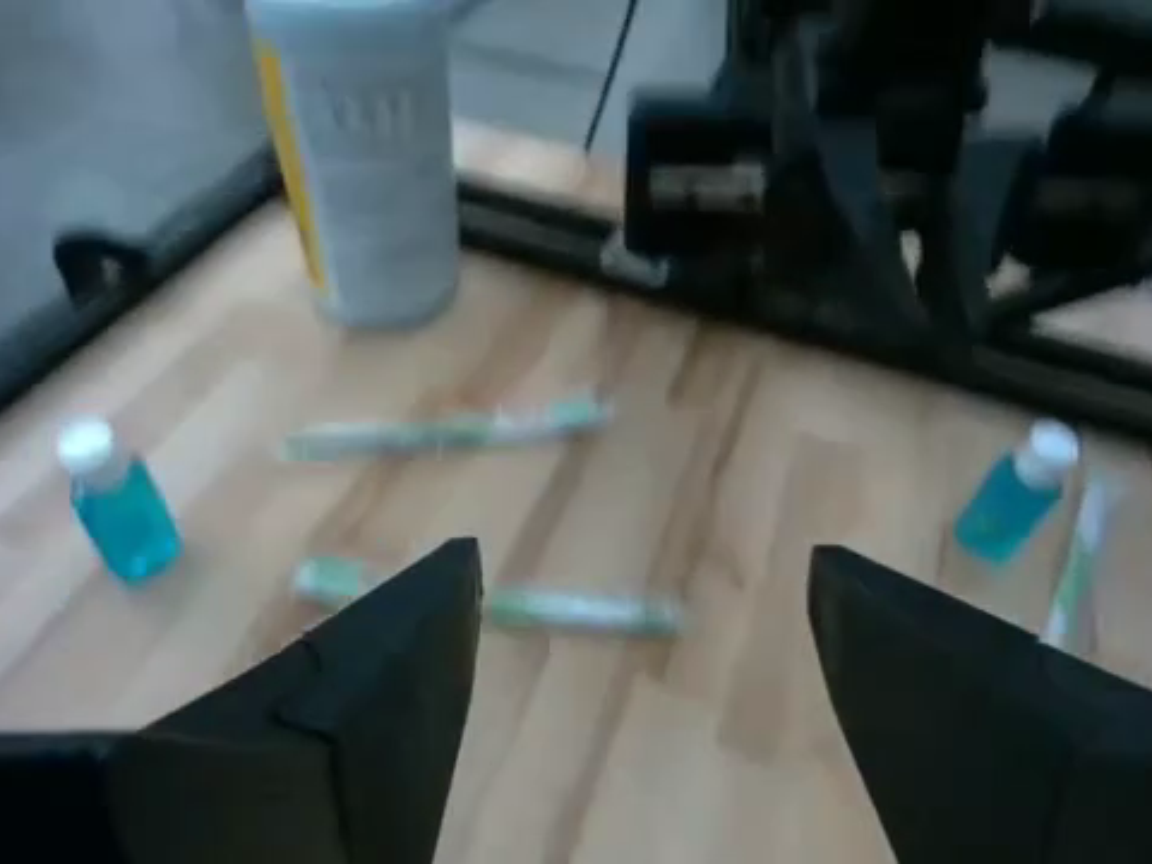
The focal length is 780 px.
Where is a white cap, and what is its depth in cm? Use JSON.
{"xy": [1052, 447], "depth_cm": 37.8}
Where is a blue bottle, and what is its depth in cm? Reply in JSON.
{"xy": [118, 502], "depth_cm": 35.9}
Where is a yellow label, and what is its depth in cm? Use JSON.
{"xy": [272, 85], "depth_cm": 42.5}
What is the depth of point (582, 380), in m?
0.515
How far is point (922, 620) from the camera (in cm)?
8.1
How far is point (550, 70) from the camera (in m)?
2.771
